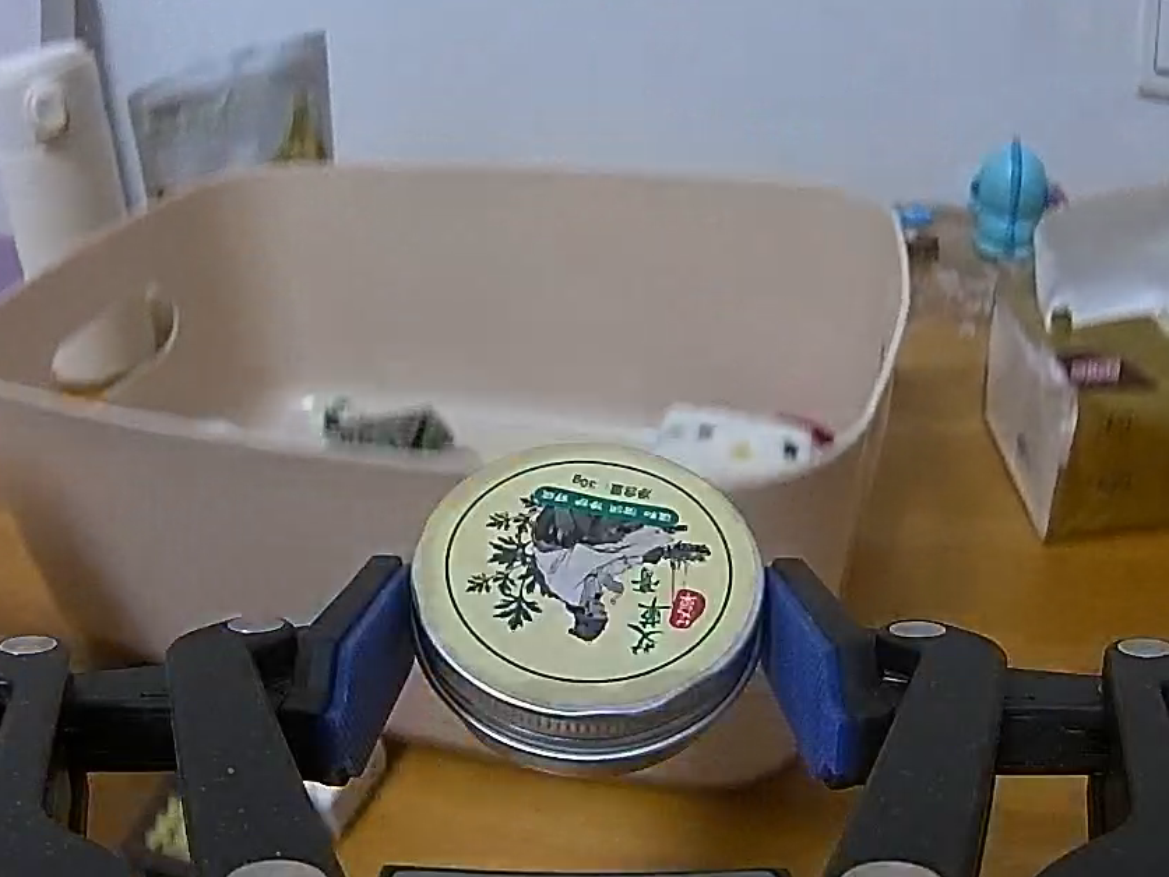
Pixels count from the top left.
1. Counting pixel columns from the left edge, does the blue figurine come before the middle column?
no
2. Would a small pan to the left move the blue figurine closer to the edge of the picture?
yes
